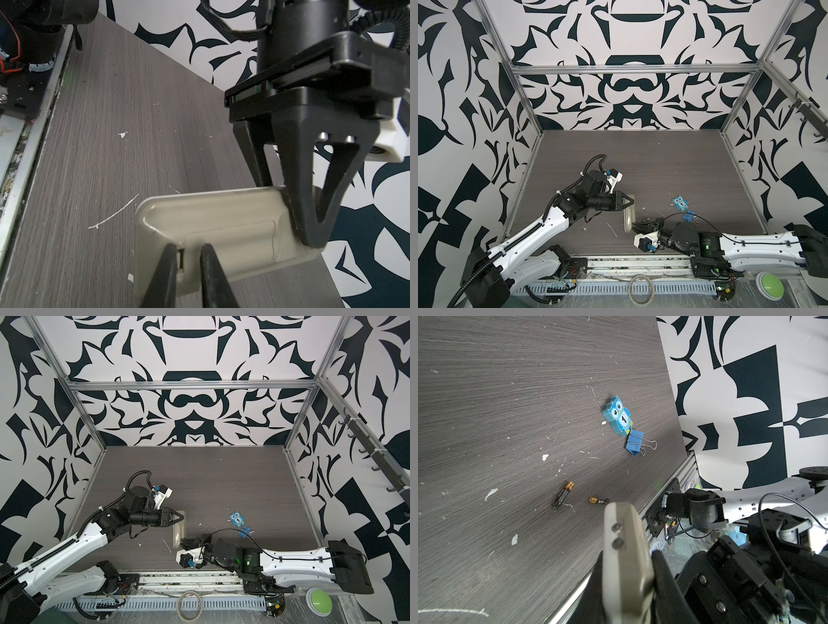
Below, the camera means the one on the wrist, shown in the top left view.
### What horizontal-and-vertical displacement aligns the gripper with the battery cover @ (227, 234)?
1.8 cm right and 0.6 cm up

